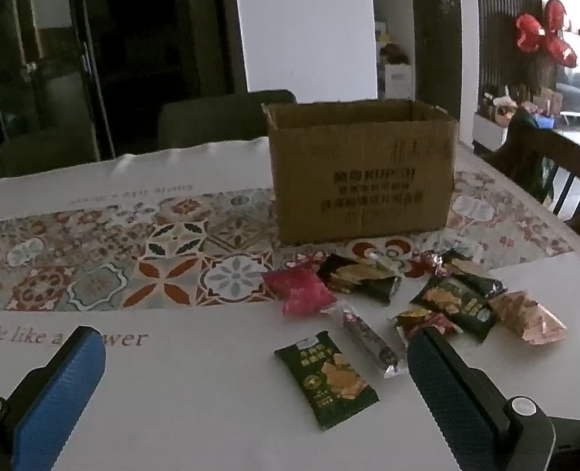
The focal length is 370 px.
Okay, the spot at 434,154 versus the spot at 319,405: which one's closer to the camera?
Weighing the spot at 434,154 against the spot at 319,405 for camera distance, the nearer is the spot at 319,405.
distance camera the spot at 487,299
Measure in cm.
The camera is separated from the spot at 487,299 by 34.3cm.
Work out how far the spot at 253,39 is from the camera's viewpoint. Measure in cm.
The range from the camera to the spot at 253,39 is 139.1cm.
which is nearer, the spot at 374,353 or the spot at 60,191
Weighing the spot at 374,353 against the spot at 60,191 for camera distance, the nearer is the spot at 374,353.
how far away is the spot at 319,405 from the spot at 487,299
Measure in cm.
A straight line from the spot at 487,299 to the spot at 319,405 would be 20.9cm long.
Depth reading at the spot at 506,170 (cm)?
The spot at 506,170 sits 80.2cm from the camera.
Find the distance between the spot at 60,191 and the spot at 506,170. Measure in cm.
The distance from the spot at 60,191 to the spot at 506,170 is 106.9cm.
